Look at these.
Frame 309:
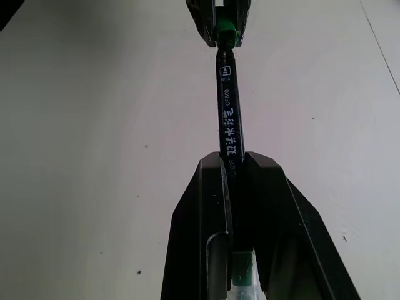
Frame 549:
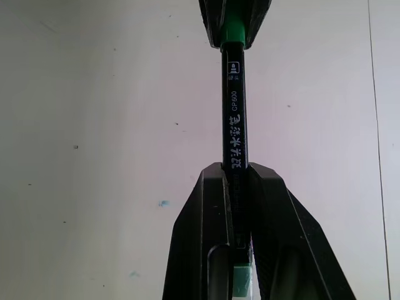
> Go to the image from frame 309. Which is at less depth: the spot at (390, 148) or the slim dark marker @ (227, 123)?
The slim dark marker @ (227, 123).
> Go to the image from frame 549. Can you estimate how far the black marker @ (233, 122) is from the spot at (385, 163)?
7.9 inches.
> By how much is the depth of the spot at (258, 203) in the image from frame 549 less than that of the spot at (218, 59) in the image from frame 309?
1.3 inches.
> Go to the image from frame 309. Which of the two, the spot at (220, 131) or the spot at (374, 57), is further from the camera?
The spot at (374, 57).
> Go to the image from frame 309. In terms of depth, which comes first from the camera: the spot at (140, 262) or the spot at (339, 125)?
The spot at (140, 262).
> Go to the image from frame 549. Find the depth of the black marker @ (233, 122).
3.5 inches.
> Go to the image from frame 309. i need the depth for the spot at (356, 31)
11.8 inches.
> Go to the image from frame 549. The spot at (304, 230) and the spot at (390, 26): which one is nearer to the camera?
The spot at (304, 230).
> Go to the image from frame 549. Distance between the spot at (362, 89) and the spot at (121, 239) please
9.3 inches.
